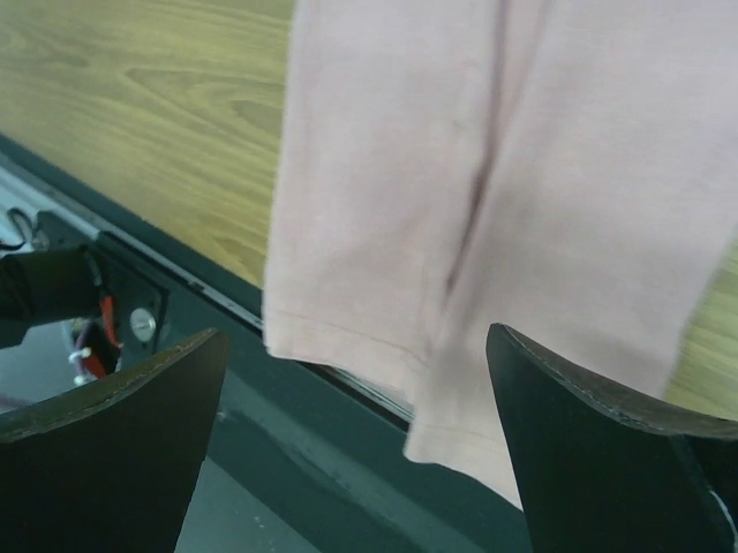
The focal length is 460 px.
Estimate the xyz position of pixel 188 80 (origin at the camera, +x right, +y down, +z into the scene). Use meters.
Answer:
(-0.130, -0.142, 0.321)

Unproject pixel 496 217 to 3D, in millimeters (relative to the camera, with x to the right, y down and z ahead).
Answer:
(62, -31, 224)

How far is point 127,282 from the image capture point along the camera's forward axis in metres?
0.387

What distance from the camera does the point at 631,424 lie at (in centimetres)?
7.0

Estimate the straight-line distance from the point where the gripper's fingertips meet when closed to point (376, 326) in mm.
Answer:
122

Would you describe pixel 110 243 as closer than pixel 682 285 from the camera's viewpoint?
No

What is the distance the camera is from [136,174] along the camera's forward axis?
0.368 meters

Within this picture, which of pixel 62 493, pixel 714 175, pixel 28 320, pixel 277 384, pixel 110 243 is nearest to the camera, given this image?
pixel 62 493

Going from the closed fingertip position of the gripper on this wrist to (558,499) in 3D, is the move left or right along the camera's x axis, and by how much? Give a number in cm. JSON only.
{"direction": "right", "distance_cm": 4.5}

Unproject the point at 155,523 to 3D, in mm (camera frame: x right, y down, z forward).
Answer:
(-48, 54, 100)

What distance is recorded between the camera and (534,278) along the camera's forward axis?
0.720 feet

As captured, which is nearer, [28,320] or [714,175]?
[714,175]

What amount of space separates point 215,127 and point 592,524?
0.314m

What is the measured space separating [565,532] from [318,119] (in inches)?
9.46

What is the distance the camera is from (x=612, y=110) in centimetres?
19.2

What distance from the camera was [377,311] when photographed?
26.9 centimetres

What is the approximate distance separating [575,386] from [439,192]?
16.0 cm

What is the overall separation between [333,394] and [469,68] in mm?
206

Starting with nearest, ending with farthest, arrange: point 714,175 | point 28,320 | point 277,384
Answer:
1. point 714,175
2. point 277,384
3. point 28,320

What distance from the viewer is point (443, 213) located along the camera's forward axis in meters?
0.239

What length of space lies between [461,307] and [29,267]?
343mm

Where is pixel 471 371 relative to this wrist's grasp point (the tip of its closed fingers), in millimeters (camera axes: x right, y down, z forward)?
(59, 30, 95)

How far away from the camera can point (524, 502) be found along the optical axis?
0.117 m

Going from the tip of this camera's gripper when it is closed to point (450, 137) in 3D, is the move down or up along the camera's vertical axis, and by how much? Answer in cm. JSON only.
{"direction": "up", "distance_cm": 9.1}

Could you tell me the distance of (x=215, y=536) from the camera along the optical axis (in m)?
0.383

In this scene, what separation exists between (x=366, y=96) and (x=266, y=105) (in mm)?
74

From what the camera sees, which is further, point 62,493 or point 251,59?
point 251,59
